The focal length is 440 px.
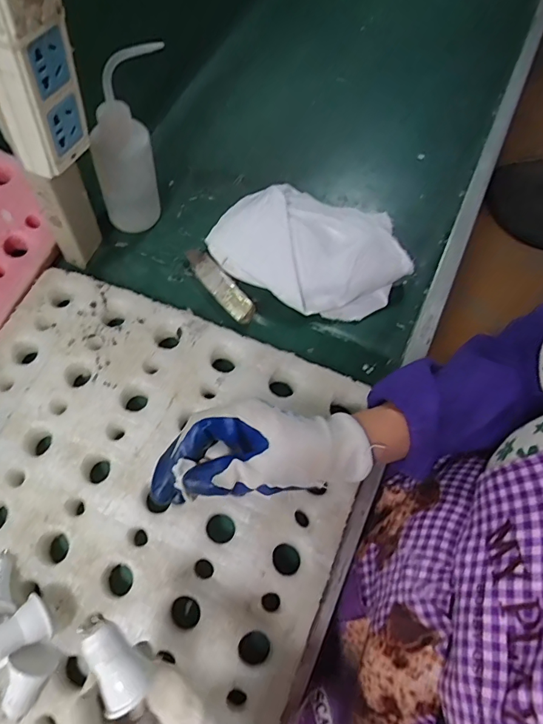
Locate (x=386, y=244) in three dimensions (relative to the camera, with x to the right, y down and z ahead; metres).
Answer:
(0.118, -0.124, 0.501)

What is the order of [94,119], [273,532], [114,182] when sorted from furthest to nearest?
[114,182]
[94,119]
[273,532]

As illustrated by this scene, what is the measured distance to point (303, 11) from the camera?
945 mm

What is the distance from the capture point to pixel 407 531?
37.4cm

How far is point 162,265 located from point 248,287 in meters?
0.103

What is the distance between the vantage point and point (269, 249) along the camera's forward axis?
48.8 cm

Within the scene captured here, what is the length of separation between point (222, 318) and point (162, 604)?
0.286 m

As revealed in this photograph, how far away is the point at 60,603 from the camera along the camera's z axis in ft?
1.064

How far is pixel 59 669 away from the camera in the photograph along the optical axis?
30.3 cm

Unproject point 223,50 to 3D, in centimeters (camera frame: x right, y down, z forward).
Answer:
(-13.3, -79.6, 117.2)

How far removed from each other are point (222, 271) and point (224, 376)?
138 mm

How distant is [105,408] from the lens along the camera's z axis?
0.390 metres

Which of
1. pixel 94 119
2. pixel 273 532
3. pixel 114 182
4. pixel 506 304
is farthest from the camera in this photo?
pixel 506 304

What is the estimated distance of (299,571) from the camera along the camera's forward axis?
35.3 centimetres

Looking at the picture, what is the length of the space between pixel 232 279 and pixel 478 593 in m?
0.364

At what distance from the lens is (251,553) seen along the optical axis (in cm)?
35.4

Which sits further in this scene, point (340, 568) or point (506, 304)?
point (506, 304)

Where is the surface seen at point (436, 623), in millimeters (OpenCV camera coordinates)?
(114, 186, 322)

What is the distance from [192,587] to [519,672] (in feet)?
0.710

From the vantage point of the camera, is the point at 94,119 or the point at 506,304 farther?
the point at 506,304

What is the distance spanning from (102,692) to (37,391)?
0.260 m

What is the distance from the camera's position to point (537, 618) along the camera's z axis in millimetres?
248

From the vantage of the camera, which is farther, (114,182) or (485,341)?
(114,182)
